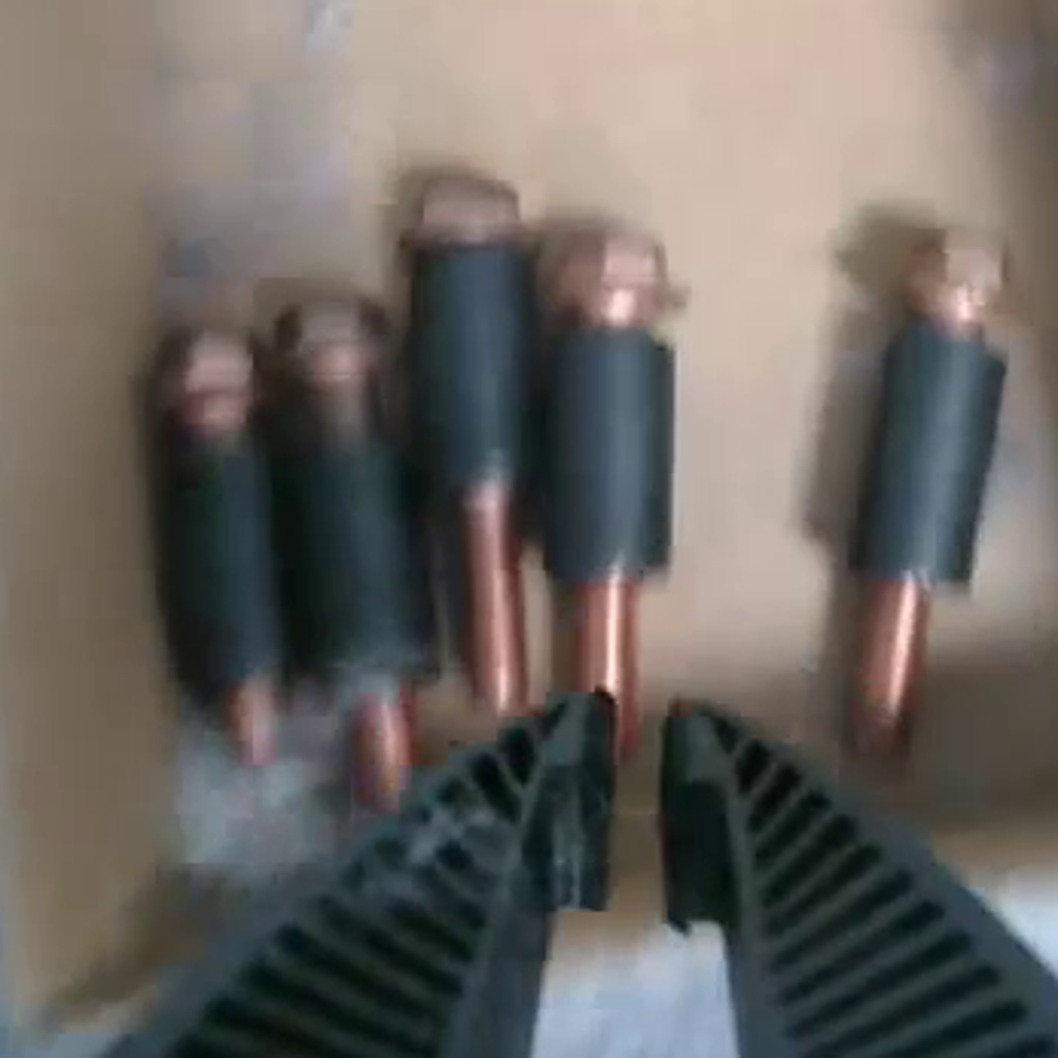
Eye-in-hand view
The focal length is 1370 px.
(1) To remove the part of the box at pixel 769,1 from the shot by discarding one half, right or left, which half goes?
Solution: right
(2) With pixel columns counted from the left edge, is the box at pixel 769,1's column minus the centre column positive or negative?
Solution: positive
